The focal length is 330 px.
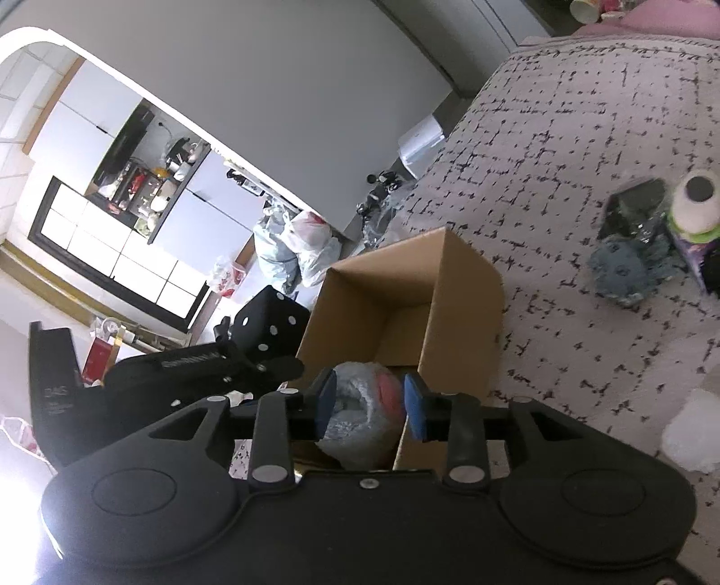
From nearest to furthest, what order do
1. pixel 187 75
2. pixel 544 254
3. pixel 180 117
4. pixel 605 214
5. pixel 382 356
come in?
pixel 605 214 < pixel 544 254 < pixel 382 356 < pixel 187 75 < pixel 180 117

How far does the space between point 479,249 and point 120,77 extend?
1355 millimetres

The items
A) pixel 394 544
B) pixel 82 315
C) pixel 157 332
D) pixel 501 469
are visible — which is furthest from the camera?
pixel 157 332

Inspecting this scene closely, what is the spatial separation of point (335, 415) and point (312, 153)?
117.0 cm

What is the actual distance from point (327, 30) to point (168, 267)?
228.4cm

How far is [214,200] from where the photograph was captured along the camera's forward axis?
2129 mm

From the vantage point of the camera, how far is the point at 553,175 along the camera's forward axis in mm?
291

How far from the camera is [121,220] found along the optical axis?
2134 mm

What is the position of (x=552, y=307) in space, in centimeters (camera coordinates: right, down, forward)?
(14.6, 0.8, 23.9)

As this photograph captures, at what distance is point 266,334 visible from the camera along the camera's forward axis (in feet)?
3.772

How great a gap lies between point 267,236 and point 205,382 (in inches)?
55.08

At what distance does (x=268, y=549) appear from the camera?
38mm

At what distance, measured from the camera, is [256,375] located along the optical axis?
0.185 meters

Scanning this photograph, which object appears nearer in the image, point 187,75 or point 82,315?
point 187,75

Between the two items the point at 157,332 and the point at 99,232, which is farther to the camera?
the point at 157,332

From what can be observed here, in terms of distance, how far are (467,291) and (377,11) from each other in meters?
1.467

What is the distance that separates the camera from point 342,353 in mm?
331

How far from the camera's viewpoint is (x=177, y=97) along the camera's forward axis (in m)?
0.897

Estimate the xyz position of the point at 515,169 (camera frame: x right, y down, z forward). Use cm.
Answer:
(16.4, -14.2, 33.2)

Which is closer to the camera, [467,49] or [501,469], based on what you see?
[501,469]

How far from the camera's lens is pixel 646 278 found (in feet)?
0.575

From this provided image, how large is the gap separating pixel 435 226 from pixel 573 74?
29.1 centimetres

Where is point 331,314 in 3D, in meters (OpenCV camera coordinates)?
(-0.037, 0.018, 0.331)
